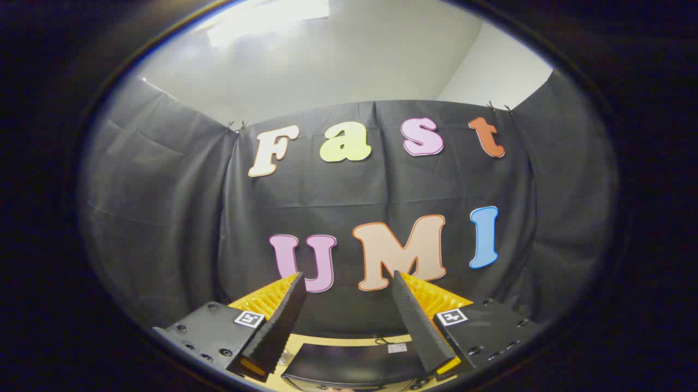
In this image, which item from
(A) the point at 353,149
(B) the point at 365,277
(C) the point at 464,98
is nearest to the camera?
(B) the point at 365,277

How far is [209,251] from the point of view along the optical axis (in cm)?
62.1

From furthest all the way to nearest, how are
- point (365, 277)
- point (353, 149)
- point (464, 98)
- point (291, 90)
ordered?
point (291, 90)
point (464, 98)
point (353, 149)
point (365, 277)

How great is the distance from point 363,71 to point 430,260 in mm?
2064

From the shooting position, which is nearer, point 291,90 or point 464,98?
point 464,98

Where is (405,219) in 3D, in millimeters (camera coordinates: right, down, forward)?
(194, 69, 628)

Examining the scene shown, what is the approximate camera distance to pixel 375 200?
0.651 meters

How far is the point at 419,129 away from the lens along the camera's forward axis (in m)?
0.687

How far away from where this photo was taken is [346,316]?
1.907 ft

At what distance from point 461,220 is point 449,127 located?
487 millimetres

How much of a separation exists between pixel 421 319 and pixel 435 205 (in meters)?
0.625

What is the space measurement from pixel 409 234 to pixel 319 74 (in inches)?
77.46

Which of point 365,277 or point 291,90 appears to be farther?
point 291,90

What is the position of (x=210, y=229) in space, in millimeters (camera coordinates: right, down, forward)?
(-679, 145, 647)

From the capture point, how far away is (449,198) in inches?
24.57

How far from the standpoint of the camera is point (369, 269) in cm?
60.9

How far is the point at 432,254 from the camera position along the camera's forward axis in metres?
0.595

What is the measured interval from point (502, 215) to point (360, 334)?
0.854m

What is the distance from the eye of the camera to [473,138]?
25.84 inches

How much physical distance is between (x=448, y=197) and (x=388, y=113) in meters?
0.507

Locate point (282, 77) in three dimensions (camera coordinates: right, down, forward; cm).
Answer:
(-76.5, -157.3, 134.2)

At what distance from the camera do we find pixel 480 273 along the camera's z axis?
22.03 inches

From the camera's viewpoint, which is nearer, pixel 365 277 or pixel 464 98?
pixel 365 277
